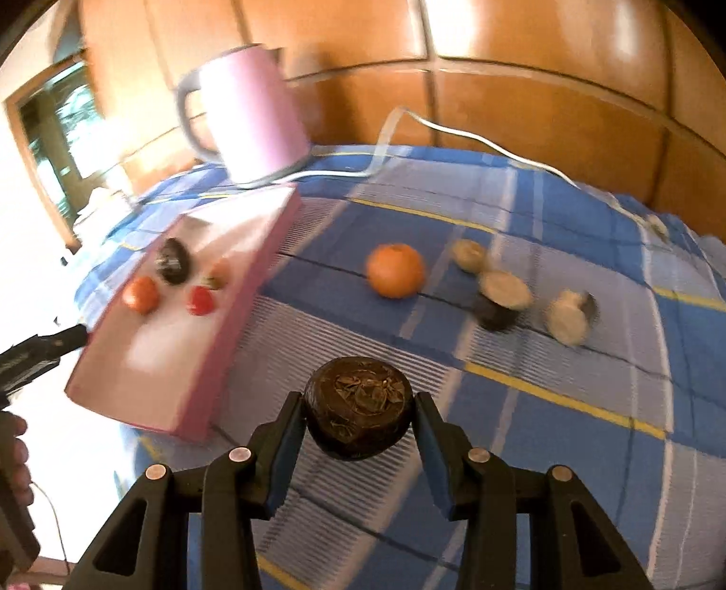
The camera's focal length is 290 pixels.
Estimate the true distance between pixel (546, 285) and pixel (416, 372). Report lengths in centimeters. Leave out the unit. 13.5
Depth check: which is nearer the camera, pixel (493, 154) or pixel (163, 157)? pixel (493, 154)
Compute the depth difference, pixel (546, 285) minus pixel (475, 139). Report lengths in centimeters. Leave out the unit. -19.2
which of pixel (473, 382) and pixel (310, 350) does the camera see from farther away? pixel (310, 350)
